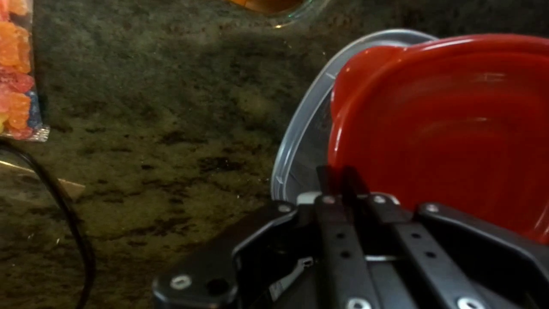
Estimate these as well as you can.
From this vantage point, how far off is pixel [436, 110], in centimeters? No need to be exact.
Approximately 16 centimeters.
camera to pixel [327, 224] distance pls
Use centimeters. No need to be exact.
Somewhere near 10 centimeters.
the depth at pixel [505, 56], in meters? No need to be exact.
About 0.15 meters from the camera.
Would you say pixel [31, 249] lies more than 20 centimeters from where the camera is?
yes
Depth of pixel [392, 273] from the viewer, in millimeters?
Around 90 millimeters.
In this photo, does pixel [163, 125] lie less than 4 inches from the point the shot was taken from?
no
